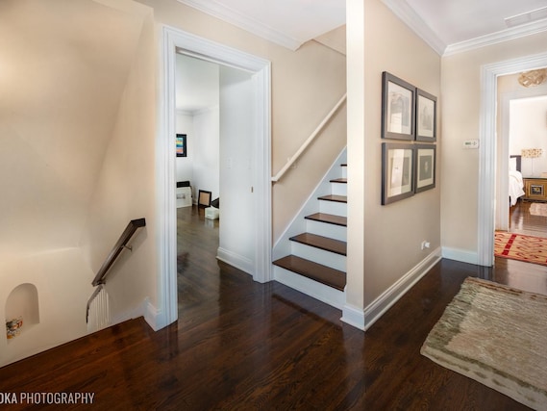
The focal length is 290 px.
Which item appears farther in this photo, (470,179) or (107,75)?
(470,179)

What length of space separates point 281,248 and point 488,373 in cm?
190

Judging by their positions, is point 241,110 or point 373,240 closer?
point 373,240

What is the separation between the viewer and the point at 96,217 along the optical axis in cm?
352

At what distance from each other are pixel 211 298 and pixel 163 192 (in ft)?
3.51

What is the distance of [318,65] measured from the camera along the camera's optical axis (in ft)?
10.8

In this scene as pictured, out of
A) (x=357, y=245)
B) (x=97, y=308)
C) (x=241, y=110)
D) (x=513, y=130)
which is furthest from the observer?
(x=513, y=130)

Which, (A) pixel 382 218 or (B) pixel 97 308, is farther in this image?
(B) pixel 97 308

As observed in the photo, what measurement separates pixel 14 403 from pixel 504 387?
252 centimetres

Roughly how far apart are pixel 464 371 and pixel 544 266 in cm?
241

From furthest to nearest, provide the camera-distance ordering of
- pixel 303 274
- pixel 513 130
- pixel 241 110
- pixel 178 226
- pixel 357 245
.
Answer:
pixel 513 130, pixel 178 226, pixel 241 110, pixel 303 274, pixel 357 245

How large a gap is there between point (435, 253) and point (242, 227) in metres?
2.27

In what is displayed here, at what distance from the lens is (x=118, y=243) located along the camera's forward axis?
2509 mm

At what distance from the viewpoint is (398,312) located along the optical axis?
2.31m

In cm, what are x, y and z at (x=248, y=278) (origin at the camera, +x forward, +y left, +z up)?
(305, 25, -75)

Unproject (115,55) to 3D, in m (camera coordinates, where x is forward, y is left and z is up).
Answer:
(2.31, 1.21, 1.15)

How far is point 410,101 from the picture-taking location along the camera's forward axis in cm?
260

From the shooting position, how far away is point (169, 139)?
6.96ft

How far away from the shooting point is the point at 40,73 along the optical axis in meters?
2.15

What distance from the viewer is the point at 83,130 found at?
9.08ft

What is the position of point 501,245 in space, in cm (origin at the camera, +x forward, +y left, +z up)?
(387, -309, -55)

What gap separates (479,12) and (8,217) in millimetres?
4770

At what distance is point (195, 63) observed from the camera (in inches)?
156
